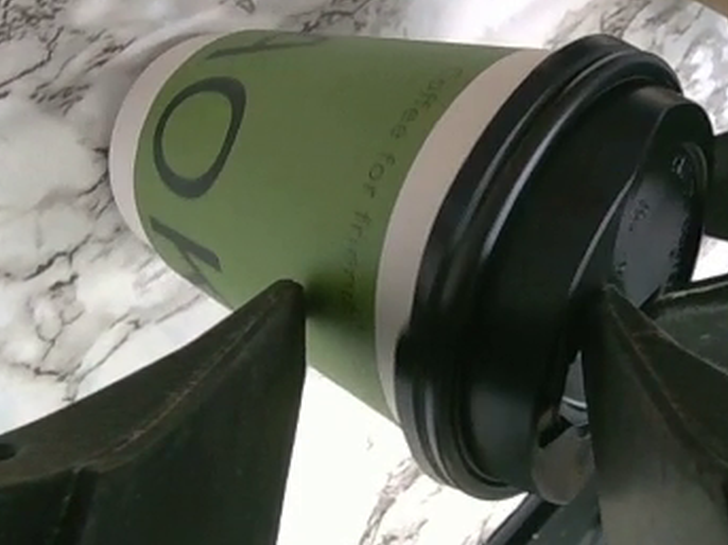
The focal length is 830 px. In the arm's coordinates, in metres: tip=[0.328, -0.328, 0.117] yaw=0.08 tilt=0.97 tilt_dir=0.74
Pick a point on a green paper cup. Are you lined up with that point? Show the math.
Green paper cup: at (359, 168)
Spot straight below the gripper: (441, 303)
Offset right in the picture ≈ -0.007 m
Offset up in the picture ≈ 0.025 m
Picture right, in the arm's axes = (cos(yaw), sin(yaw)) = (cos(0.08), sin(0.08)) = (0.997, 0.080)
Picture up, in the arm's axes = (-sin(yaw), cos(yaw)) = (-0.080, 0.997)
Move = offset right * picture right + offset up * picture up = -0.007 * (0.997, 0.080) + 0.025 * (-0.080, 0.997) = (-0.009, 0.024) m
New position = tip + move = (0.328, -0.328) + (-0.009, 0.024) = (0.319, -0.304) m
Length of the move = sqrt((-0.009)^2 + 0.024^2) = 0.026 m
Lined up (within 0.02 m)? 0.026 >= 0.02, so no
